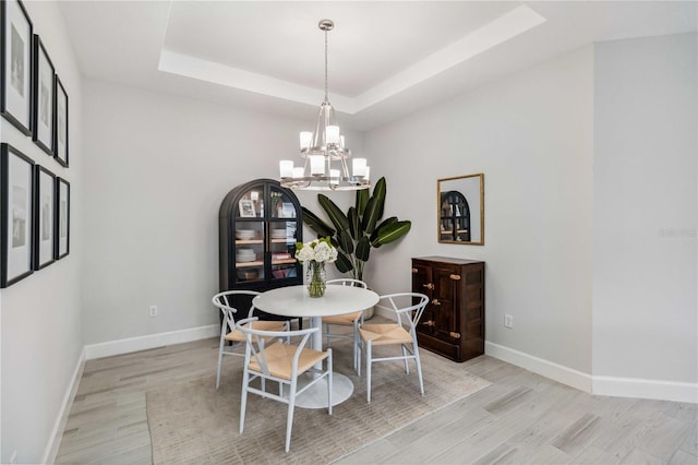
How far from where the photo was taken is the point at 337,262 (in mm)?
4781

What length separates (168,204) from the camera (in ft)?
12.6

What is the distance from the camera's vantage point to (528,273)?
3.24 m

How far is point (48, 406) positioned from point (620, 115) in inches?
169

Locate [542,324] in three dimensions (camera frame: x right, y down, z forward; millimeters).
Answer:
(1724, 821, 3141)

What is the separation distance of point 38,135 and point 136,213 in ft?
6.82

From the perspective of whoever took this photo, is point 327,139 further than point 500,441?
Yes

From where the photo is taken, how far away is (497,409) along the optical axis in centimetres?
254

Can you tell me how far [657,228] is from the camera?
266 centimetres

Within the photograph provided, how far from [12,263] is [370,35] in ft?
9.45

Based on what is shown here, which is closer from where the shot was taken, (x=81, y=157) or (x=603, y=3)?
(x=603, y=3)

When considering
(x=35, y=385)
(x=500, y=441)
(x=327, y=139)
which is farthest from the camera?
(x=327, y=139)

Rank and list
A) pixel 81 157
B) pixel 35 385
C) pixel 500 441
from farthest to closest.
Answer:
1. pixel 81 157
2. pixel 500 441
3. pixel 35 385

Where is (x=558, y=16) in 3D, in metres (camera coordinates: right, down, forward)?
(1.44, -1.48, 2.43)

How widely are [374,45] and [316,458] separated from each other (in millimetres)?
3251

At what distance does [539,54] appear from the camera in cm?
295

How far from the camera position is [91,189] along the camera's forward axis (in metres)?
3.45

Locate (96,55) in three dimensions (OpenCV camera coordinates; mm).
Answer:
(-2098, -1472, 2930)

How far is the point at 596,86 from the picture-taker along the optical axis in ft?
9.04

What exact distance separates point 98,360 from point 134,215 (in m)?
1.45

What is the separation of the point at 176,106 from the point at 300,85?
139cm

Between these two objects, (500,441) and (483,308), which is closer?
(500,441)

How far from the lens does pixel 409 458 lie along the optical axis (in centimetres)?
202
